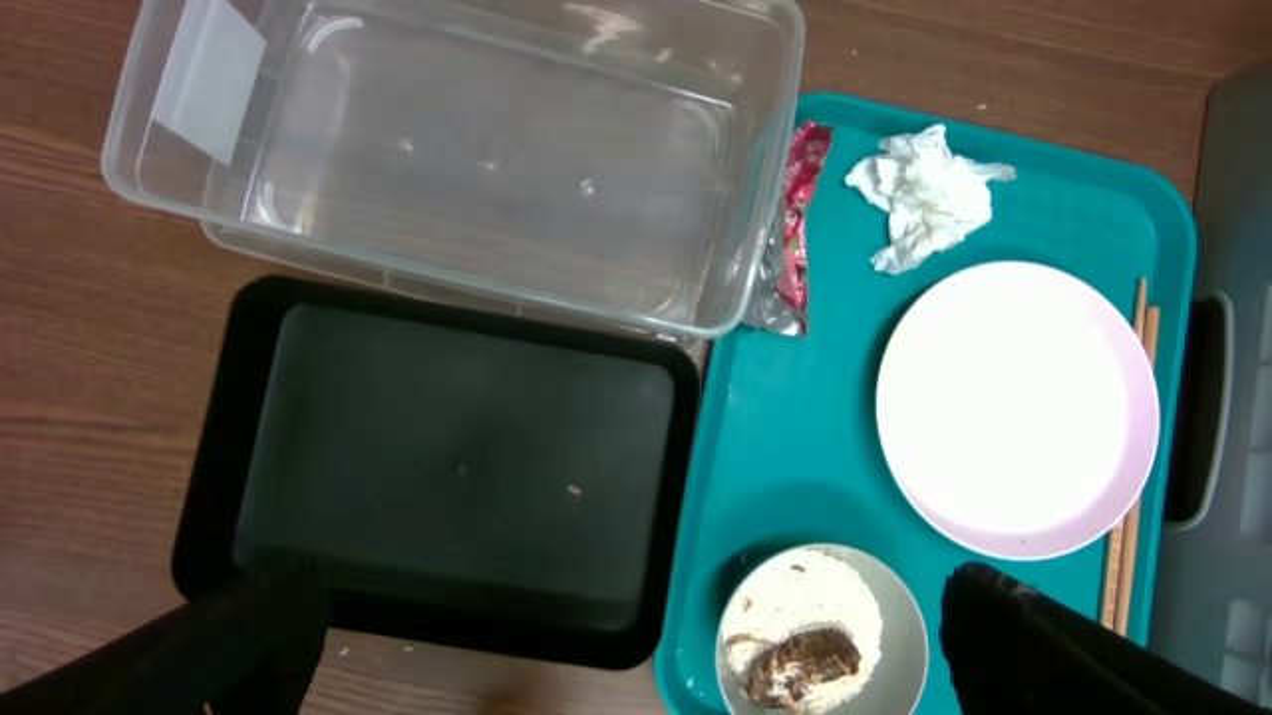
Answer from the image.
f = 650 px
Prompt: To centre the white bowl @ (907, 644) in the photo, should the white bowl @ (907, 644) be slid right or left, as seen from the camera?
Response: left

Prompt: If you faced the camera, which of your ears, left or right, would be farther from the white tissue?
Response: right

